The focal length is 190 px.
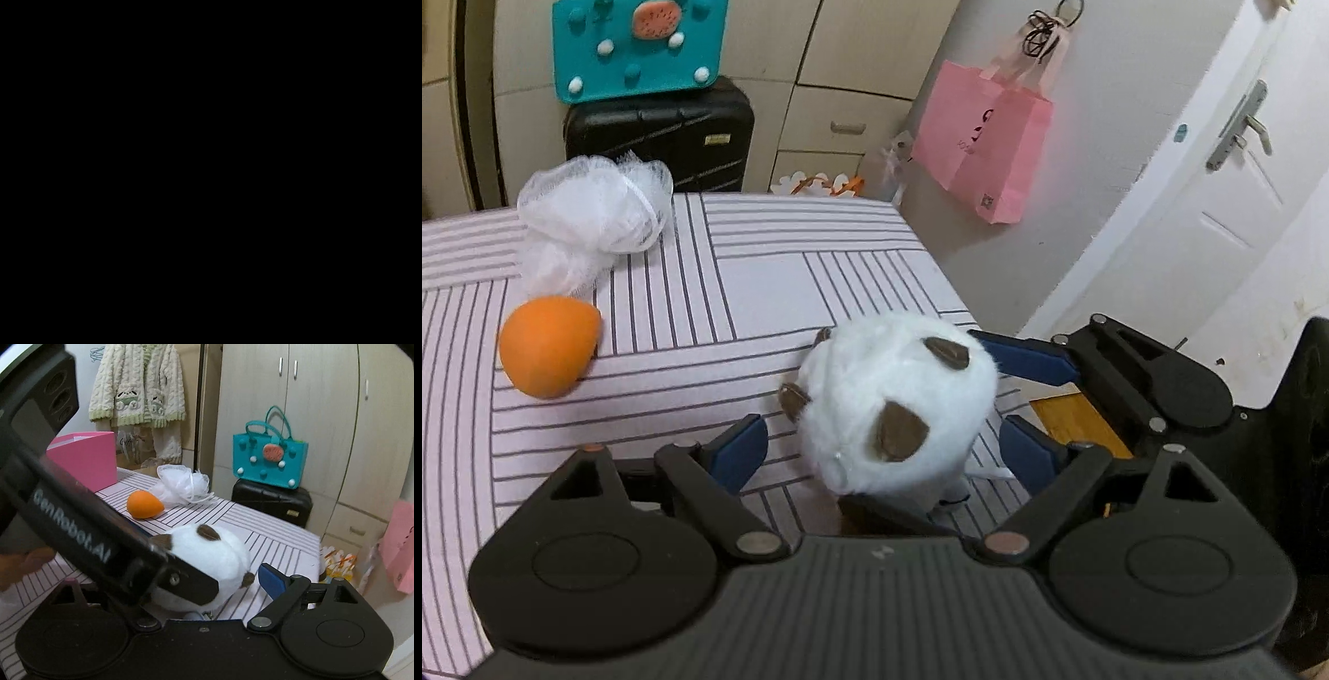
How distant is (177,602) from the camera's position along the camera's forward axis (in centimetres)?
12.5

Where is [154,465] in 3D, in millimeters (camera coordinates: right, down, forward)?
(-312, -372, 1153)

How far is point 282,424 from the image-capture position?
767mm

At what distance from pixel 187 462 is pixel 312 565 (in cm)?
119.9

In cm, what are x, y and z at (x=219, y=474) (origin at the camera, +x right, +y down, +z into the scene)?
(8.5, -27.6, 106.3)

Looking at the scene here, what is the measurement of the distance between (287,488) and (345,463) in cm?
32.9

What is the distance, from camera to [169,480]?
27.3cm

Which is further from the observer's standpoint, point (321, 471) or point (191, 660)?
point (321, 471)

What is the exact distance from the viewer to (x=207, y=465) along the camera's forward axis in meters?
1.284

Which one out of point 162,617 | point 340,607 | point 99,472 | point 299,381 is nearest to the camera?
point 340,607

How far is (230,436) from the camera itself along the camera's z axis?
3.047ft

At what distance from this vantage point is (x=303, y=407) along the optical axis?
2.226ft

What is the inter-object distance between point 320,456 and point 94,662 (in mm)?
975

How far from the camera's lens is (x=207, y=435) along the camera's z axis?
1166mm

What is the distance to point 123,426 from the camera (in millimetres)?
850

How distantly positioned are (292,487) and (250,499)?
185mm

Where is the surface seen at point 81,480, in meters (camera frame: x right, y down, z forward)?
(-0.223, -0.080, 0.294)

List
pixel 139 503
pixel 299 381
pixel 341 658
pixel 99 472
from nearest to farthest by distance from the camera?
pixel 341 658
pixel 139 503
pixel 99 472
pixel 299 381

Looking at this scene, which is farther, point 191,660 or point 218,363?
point 218,363

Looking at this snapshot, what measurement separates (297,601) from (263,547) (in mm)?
168

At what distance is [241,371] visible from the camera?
725 millimetres

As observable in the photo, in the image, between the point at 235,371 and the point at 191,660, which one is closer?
the point at 191,660

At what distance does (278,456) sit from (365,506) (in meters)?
0.538
